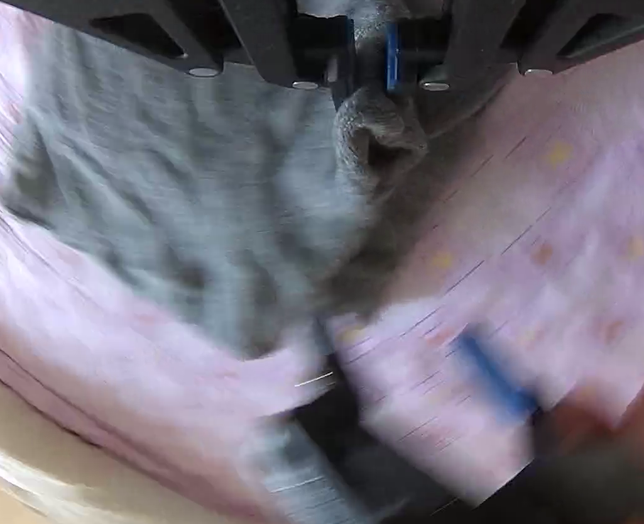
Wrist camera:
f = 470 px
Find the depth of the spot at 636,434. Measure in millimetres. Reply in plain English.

101 millimetres, roughly.

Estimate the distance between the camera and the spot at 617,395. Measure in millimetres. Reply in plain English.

285 millimetres or so.

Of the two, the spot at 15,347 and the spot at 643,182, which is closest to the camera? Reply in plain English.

The closer one is the spot at 643,182.

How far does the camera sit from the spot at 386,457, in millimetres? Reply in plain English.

Maybe 121 millimetres.

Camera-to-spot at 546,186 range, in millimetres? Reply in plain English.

Approximately 208 millimetres.

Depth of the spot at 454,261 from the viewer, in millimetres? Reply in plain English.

248 millimetres from the camera.

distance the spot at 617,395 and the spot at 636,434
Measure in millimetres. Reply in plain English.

approx 231 millimetres

